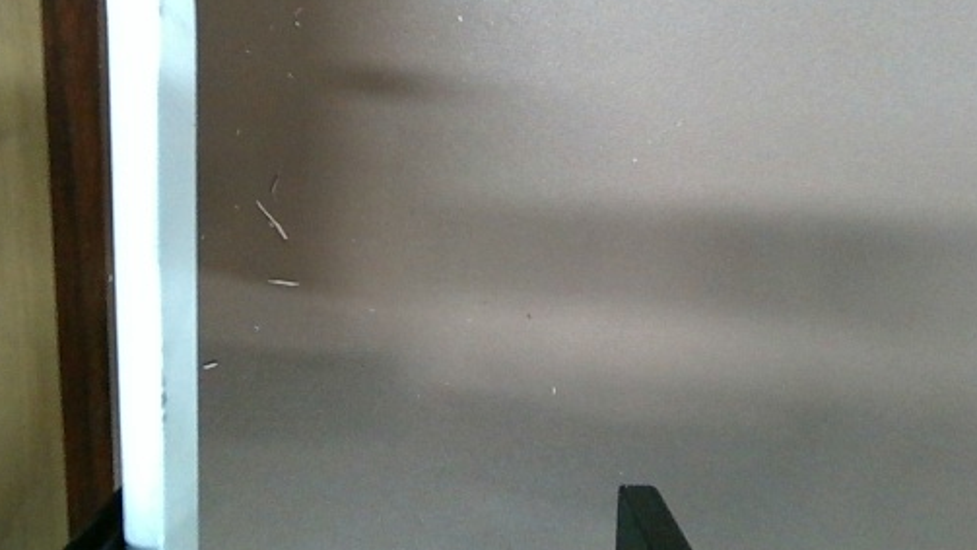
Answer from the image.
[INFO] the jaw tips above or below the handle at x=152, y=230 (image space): below
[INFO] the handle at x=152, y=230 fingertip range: 0.09 metres
